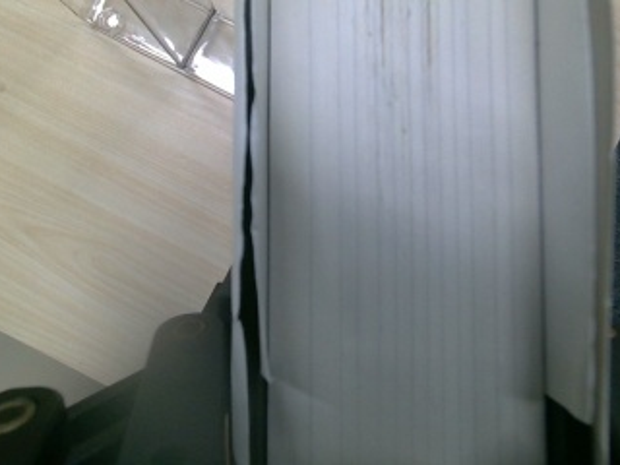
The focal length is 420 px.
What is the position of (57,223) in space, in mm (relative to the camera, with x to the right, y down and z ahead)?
(-174, -6, 296)

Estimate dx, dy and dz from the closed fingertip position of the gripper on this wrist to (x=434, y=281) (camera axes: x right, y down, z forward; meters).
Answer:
(0.006, 0.001, -0.046)

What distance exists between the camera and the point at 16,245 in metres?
0.297

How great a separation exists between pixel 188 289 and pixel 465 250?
0.251 m

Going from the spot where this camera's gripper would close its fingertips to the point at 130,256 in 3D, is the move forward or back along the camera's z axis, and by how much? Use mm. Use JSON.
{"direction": "forward", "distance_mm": 181}

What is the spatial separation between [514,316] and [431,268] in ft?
0.050

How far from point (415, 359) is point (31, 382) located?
0.426 m

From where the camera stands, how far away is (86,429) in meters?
0.062

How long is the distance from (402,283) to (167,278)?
0.252m

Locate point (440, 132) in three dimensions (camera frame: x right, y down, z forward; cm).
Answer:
(2.1, -1.6, 6.7)

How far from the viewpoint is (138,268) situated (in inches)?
11.51

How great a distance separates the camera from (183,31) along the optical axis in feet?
0.949

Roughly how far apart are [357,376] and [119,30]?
30.9cm

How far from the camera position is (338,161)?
0.068 meters

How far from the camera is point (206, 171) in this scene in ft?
0.950

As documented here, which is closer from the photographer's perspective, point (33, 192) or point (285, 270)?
point (285, 270)

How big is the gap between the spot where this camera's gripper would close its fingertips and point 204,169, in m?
0.203

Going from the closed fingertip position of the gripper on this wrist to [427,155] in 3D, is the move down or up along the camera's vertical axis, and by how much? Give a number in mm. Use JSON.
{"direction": "up", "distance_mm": 19}

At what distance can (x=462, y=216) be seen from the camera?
6.6 cm

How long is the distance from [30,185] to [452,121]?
316mm

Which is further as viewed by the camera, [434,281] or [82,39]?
[82,39]

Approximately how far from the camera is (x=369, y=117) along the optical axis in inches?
2.65

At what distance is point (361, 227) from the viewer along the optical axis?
0.220 feet

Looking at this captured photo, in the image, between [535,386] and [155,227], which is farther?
[155,227]

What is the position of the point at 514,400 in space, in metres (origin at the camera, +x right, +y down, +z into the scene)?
(0.032, 0.027, 0.065)
